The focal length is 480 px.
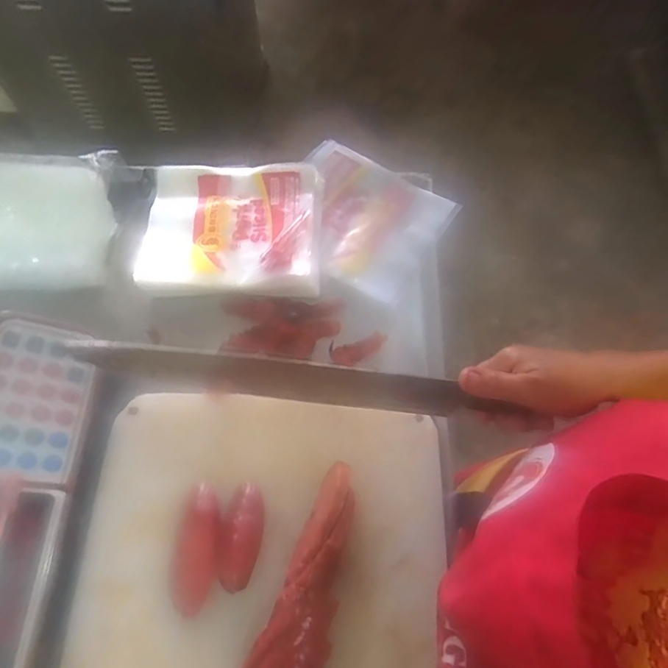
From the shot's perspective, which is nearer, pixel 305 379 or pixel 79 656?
pixel 305 379

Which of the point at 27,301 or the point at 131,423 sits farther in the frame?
the point at 27,301

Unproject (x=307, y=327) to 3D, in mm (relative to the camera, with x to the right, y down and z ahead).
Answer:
(-27, -7, 503)

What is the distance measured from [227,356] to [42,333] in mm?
220

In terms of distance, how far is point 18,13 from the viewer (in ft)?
3.807

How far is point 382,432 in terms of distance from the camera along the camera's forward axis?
0.432 metres

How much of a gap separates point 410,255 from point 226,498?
12.71 inches

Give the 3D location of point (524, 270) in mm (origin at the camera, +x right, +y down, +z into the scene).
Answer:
(658, -219, 1655)

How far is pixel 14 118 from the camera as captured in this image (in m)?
1.662

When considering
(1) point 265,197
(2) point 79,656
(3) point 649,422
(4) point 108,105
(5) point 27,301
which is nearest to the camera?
(3) point 649,422

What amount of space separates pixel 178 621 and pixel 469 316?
1.320 m

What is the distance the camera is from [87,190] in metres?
0.511

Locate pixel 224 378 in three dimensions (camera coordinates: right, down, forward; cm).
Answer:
(-7.2, 2.9, 31.3)

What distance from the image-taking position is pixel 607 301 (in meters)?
1.542

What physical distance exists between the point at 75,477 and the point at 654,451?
16.57 inches

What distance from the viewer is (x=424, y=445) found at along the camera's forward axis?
431mm

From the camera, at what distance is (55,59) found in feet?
4.169

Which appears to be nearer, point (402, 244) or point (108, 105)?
point (402, 244)

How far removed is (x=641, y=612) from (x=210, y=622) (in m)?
0.305

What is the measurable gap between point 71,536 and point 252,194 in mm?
381

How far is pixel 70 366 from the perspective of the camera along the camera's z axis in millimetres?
425

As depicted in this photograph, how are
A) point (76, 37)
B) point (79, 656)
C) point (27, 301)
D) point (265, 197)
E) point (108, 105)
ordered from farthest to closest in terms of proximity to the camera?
point (108, 105), point (76, 37), point (265, 197), point (27, 301), point (79, 656)

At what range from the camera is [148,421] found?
437 millimetres
